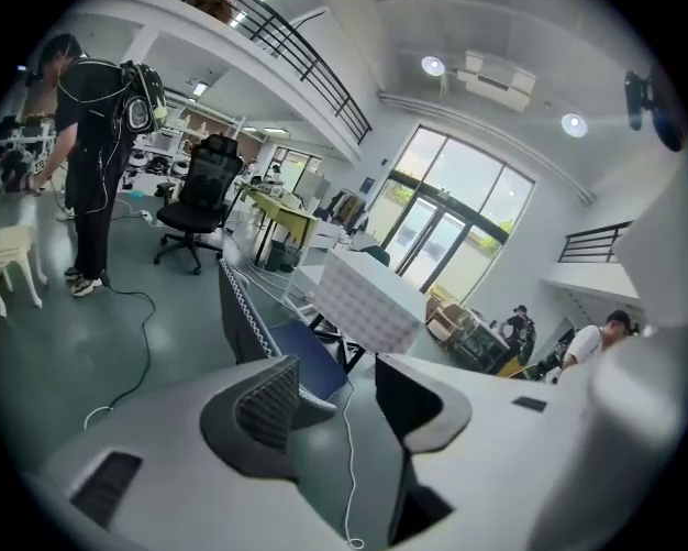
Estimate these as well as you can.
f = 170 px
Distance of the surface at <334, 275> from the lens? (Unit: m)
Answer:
About 1.021 meters.
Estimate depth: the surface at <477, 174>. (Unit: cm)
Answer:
About 321.6 centimeters.
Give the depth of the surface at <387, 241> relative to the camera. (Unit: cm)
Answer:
About 444.3 centimeters.
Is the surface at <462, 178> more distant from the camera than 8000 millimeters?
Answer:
No.
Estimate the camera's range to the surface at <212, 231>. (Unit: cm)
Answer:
About 112.1 centimeters.
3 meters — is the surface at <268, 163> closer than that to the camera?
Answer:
No.
